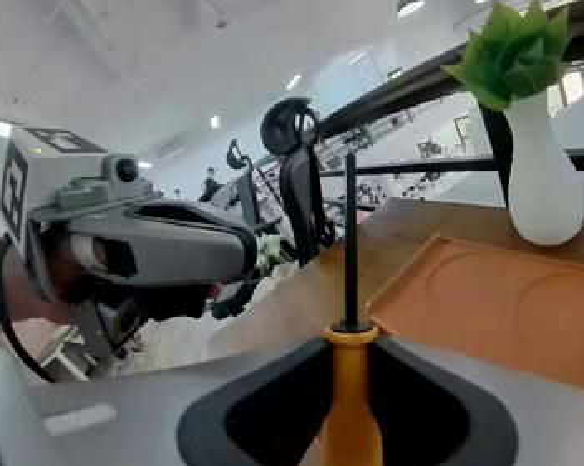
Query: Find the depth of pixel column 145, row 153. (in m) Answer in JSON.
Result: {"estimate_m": 4.05}
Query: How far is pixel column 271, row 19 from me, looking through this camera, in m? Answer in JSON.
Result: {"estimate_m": 3.50}
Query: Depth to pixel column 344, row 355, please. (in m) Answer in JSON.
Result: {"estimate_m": 0.10}
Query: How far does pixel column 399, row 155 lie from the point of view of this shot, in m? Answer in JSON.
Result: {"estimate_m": 5.27}
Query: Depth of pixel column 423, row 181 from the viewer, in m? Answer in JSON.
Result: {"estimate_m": 4.92}
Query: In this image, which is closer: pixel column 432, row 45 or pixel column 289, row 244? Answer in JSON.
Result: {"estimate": "pixel column 289, row 244"}
